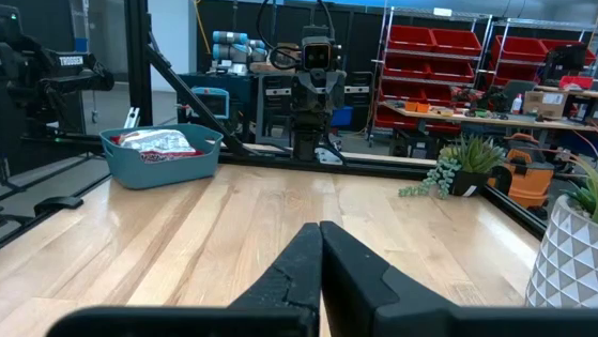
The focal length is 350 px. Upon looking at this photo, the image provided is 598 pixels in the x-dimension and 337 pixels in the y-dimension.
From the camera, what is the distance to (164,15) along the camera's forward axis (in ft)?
12.60

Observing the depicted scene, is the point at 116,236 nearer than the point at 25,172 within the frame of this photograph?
Yes

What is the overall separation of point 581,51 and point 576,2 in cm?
83.4

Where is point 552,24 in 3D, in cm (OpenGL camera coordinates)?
(272.8, 155.5, -386.8)

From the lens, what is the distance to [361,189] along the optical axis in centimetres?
67.6

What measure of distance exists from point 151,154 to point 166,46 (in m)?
3.81

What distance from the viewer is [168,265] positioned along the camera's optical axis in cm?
38.4

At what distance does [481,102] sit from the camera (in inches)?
126.59

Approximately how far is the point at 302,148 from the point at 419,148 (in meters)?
2.42

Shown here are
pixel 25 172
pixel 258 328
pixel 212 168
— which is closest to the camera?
pixel 258 328

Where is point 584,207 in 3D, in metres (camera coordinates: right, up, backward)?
(0.269, -0.037, -0.335)

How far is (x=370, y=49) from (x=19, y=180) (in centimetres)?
360.8

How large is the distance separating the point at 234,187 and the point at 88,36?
384.5 centimetres

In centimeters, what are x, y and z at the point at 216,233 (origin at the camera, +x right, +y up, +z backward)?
(-11.3, -8.9, -46.6)

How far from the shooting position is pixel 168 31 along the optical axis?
3.87 meters

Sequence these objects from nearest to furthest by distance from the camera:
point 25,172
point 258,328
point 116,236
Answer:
1. point 258,328
2. point 116,236
3. point 25,172

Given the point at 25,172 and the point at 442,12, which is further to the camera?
the point at 442,12

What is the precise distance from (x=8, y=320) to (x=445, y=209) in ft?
2.04

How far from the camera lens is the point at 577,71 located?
11.920 feet

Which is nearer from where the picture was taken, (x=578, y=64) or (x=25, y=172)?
(x=25, y=172)

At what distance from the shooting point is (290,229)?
1.629ft

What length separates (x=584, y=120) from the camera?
3.25 metres

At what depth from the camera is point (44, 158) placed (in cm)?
308.5
